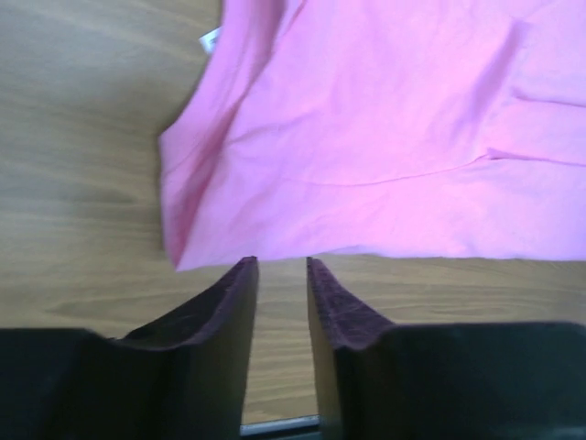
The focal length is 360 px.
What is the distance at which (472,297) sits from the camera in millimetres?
361

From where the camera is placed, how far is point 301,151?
22.8 centimetres

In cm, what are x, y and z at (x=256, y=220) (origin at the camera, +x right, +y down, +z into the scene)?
(-2.5, -0.3, 23.1)

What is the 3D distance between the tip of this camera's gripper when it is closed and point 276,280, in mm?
110

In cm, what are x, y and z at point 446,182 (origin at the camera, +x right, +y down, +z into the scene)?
(11.9, -3.3, 28.1)

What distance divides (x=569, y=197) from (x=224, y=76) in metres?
0.368

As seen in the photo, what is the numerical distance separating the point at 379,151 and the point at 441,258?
5.13 inches

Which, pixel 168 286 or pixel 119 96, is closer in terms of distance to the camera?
pixel 119 96

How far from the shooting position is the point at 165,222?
21.1cm

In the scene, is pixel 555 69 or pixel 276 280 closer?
pixel 276 280

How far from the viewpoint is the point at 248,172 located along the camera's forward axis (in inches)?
8.57

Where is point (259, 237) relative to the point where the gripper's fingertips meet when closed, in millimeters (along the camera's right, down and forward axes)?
(-18, -8, 85)

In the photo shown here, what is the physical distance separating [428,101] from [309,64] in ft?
0.315

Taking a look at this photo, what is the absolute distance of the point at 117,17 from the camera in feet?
0.555

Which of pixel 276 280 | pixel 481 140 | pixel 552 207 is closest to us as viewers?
pixel 276 280

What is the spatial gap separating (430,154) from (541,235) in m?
0.193

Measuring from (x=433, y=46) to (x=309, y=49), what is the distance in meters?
0.094

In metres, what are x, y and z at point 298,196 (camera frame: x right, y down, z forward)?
(0.002, -0.019, 0.238)

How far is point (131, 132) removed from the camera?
7.40 inches

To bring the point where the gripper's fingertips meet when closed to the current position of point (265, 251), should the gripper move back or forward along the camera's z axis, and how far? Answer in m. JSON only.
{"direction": "forward", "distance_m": 0.090}

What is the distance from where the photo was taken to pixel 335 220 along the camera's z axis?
25.5 cm

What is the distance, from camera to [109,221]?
0.651 feet

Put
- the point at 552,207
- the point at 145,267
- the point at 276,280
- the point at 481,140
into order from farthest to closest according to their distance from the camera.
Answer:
the point at 552,207 > the point at 481,140 > the point at 276,280 > the point at 145,267

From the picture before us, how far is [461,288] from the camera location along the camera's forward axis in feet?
1.143

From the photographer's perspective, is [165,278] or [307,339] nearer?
[165,278]

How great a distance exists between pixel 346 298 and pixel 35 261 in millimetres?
179

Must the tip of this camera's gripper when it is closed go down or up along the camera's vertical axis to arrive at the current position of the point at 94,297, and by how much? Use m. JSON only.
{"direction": "down", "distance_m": 0.026}
